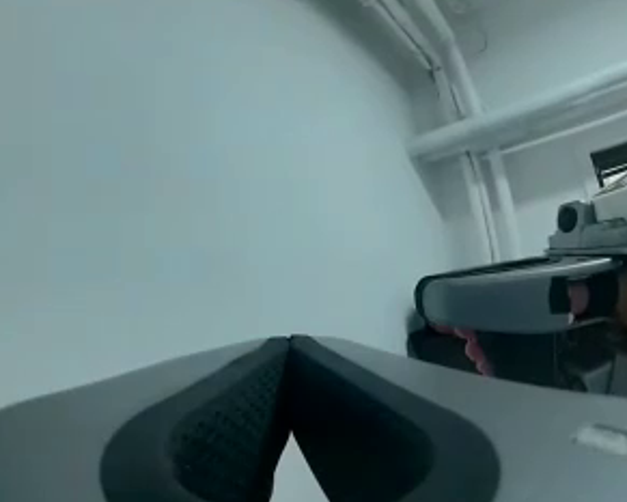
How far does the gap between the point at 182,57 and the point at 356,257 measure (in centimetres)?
98.6

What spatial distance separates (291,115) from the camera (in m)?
1.15

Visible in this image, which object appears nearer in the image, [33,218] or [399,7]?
[33,218]

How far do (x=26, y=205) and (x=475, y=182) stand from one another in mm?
2286

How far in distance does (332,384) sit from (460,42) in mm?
2717

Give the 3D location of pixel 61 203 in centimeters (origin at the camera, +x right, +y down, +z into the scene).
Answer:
(-51.0, -7.5, 55.0)

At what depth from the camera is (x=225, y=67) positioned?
91.7 cm

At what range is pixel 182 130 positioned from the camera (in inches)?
30.84

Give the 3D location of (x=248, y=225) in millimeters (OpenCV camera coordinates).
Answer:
(-188, -72, 933)

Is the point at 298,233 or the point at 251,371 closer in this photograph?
the point at 251,371

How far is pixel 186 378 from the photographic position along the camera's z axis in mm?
84

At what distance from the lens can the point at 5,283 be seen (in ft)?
1.52

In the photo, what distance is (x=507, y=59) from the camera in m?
1.83

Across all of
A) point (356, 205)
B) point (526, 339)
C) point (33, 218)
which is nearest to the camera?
point (526, 339)

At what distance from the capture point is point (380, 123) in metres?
1.75

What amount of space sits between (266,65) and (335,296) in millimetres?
900

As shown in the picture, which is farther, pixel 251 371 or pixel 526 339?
pixel 526 339

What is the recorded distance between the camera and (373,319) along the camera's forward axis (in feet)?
4.55

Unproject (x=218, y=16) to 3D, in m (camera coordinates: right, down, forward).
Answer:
(-0.330, -0.808, 0.909)

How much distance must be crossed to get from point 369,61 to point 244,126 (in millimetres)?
1289

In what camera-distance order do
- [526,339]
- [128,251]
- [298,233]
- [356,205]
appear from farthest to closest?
[356,205] → [298,233] → [128,251] → [526,339]

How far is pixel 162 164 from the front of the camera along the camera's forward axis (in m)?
0.73

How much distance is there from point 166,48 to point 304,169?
62.8 centimetres
